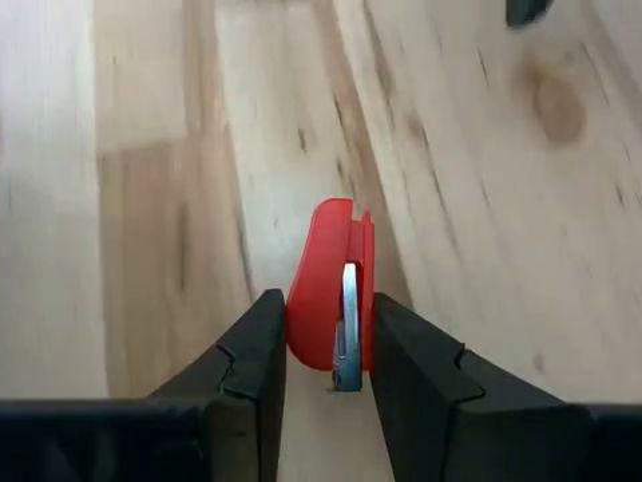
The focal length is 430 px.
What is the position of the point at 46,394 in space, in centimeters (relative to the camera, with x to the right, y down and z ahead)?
(-7.5, 4.2, 11.2)

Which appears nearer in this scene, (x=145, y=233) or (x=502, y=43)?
(x=145, y=233)

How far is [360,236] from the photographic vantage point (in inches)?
4.05

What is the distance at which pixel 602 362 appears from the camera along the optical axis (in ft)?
0.415

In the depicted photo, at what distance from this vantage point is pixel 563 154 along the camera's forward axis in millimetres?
147

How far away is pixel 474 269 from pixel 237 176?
0.255 feet

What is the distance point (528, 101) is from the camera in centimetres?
15.3

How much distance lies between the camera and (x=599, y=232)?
0.139 m

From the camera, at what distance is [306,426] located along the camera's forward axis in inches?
4.51

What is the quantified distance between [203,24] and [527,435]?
0.159 m

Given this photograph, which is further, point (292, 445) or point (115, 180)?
point (115, 180)

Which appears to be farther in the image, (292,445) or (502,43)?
(502,43)

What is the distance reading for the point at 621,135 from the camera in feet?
0.497

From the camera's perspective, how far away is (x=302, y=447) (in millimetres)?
113

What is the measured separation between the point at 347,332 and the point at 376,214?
5.2cm

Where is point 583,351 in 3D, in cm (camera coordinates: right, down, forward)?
(7.4, 3.1, 12.7)

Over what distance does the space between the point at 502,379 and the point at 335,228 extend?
5.0 cm

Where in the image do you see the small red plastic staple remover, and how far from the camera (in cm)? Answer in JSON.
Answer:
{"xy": [332, 301], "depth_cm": 9.6}
